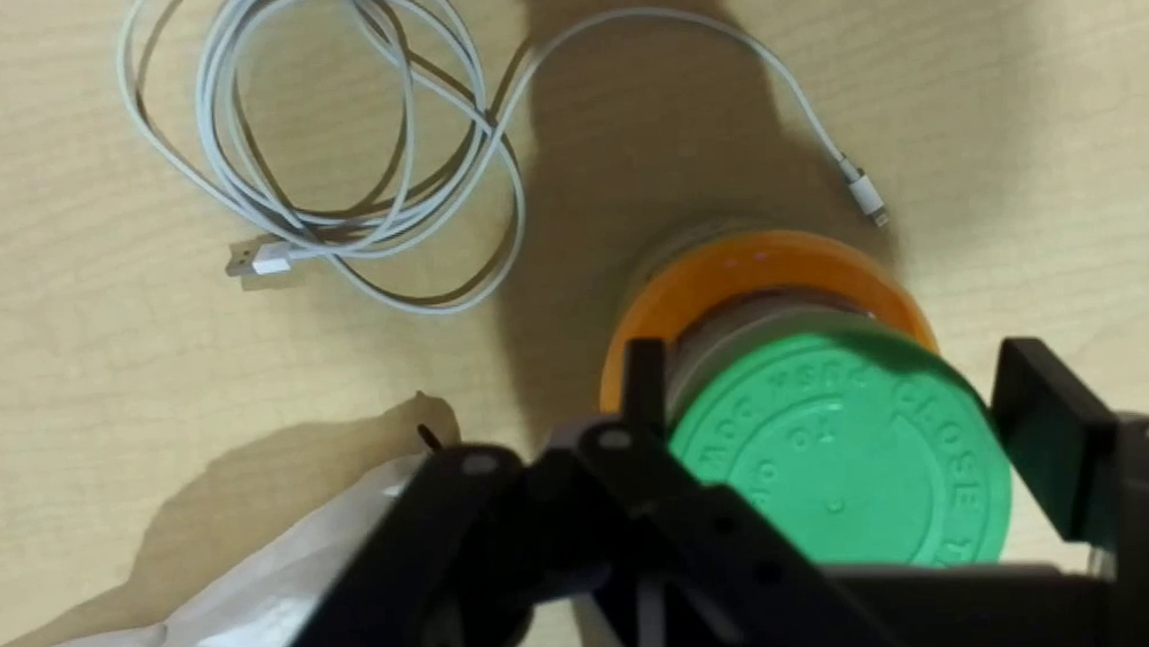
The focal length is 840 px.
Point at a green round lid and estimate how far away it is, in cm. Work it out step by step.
Position in the image: (839, 427)
Edge pixels: (738, 360), (1001, 547)
Apparent size = √((1001 - 738)² + (547 - 360)²) = 323 px
Physical size ≈ 6.5 cm
Depth = focal length · physical size / apparent size = 840 · 6.5 / 323 = 16.9 cm
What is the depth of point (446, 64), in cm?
33.6
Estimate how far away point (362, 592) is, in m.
0.090
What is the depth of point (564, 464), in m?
0.122
